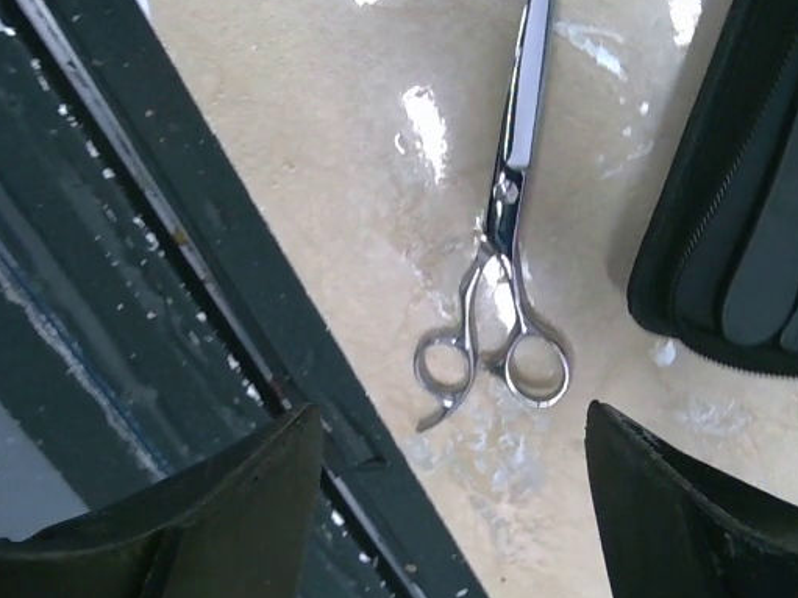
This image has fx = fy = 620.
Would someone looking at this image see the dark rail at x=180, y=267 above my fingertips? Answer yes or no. Yes.
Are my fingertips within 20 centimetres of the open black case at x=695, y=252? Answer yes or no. Yes
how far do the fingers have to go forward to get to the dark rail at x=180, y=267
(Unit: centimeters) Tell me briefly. About 8.1 centimetres, forward only.
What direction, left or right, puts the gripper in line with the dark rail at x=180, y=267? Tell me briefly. Going by the photo, left.
